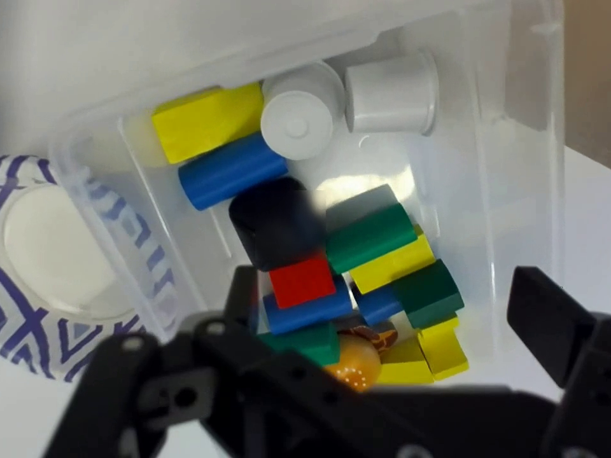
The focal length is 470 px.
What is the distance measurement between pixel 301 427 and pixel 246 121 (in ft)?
0.697

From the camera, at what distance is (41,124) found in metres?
0.269

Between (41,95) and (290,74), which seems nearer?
(290,74)

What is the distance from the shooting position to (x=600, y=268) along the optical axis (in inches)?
15.49

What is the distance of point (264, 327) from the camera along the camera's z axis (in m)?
0.344

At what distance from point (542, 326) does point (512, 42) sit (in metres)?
0.130

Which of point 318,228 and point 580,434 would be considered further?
point 318,228

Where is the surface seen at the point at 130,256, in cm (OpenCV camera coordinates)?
(-9.4, 1.5, 24.9)

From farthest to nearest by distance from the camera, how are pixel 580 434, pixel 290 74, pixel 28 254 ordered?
pixel 28 254, pixel 290 74, pixel 580 434

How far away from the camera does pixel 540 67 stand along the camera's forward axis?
0.199 metres

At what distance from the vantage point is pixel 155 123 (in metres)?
0.250

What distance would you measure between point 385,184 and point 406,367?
15.8cm

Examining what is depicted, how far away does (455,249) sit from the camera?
0.342m

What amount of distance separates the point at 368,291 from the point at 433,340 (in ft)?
0.244

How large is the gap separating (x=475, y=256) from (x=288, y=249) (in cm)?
12.5

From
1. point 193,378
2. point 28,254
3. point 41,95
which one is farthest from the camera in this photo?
point 28,254

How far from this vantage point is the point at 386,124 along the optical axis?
260mm

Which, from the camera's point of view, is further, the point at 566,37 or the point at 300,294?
the point at 300,294

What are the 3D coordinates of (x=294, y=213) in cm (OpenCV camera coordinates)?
(-0.6, -0.9, 27.5)

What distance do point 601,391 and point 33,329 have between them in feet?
1.049

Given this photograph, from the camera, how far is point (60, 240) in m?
0.298

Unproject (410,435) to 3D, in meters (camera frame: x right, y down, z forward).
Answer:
(0.016, 0.032, 0.073)

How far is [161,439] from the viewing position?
11.1cm
